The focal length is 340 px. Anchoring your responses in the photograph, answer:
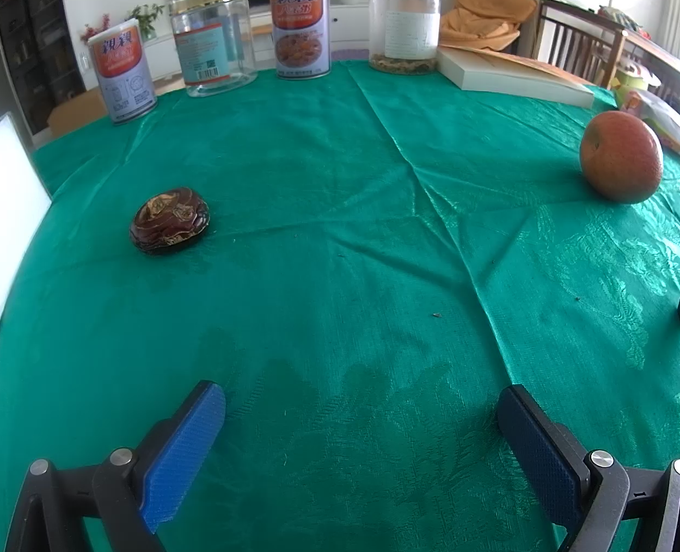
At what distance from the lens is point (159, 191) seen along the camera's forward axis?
20.0 cm

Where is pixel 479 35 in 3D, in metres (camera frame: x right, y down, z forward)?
(0.675, -1.229, 1.268)

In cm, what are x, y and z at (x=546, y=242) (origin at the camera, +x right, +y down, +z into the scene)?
(11.0, -1.9, 15.6)

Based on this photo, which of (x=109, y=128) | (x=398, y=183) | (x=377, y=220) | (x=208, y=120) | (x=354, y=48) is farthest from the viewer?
(x=354, y=48)

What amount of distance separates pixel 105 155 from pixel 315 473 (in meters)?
0.326

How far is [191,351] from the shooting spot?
125 mm

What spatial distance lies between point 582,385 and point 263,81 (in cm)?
39.5

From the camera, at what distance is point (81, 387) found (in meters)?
0.114

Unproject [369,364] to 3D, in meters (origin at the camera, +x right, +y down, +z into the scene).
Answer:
(0.011, 0.032, 0.120)

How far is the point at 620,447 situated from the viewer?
0.280ft

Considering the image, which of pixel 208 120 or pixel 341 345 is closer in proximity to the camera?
pixel 341 345

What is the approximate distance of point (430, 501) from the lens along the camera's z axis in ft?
0.285

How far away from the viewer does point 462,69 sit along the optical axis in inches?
11.36

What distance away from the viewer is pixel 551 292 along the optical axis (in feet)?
0.444

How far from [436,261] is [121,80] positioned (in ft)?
1.234

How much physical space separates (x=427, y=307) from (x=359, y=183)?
90 millimetres

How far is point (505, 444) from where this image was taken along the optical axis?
0.315 feet

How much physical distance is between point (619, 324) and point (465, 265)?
8.8 cm

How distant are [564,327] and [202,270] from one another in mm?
169

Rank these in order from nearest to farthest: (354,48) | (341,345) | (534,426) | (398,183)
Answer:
(534,426), (341,345), (398,183), (354,48)

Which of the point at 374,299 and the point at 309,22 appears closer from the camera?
the point at 374,299

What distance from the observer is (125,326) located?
134 mm

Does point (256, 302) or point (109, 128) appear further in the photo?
point (109, 128)
